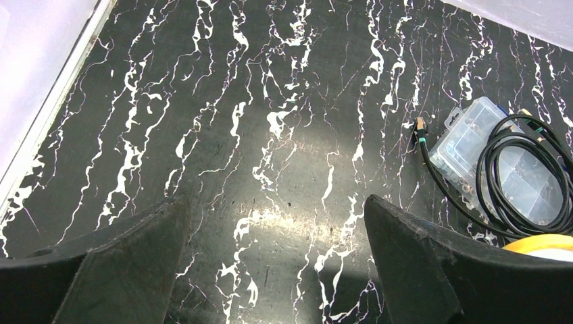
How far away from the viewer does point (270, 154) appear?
0.387 metres

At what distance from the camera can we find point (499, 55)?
1.771 ft

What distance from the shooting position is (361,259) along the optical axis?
375 mm

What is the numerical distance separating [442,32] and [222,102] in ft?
1.396

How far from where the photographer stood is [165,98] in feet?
1.238

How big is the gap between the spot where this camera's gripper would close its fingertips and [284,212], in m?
0.225

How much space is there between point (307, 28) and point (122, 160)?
1.094ft

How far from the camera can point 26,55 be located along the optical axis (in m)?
0.332

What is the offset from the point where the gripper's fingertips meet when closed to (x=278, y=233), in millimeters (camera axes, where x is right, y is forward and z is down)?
(-1, 212, 67)

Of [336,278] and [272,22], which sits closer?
[336,278]

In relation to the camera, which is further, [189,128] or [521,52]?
[521,52]

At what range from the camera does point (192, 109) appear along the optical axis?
38.1 centimetres

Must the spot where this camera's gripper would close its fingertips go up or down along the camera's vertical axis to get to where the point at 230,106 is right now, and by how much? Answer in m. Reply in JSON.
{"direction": "up", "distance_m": 0.097}

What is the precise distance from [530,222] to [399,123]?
0.209 metres

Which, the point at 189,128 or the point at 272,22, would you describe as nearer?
the point at 189,128

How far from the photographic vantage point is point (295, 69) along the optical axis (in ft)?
1.421

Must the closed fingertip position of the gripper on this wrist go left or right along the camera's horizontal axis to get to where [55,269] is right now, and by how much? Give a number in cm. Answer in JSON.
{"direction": "left", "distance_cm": 4.5}

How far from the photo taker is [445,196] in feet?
1.294

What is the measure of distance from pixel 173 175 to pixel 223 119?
9.6cm

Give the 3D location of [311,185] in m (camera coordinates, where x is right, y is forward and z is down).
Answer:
(0.040, 0.388, 0.027)

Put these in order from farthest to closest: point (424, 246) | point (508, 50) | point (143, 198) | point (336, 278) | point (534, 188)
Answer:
point (508, 50), point (534, 188), point (336, 278), point (143, 198), point (424, 246)

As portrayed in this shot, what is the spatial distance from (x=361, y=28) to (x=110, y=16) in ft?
1.240

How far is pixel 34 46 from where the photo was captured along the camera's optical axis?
0.340 metres

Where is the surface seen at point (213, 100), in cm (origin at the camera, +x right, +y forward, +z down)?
(-9.0, 39.2, -8.7)

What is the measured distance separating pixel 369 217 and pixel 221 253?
0.242m

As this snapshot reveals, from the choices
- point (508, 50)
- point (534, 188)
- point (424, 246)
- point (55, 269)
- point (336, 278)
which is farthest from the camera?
point (508, 50)

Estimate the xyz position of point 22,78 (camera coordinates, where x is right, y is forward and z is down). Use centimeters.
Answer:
(-29.9, 33.4, -10.0)
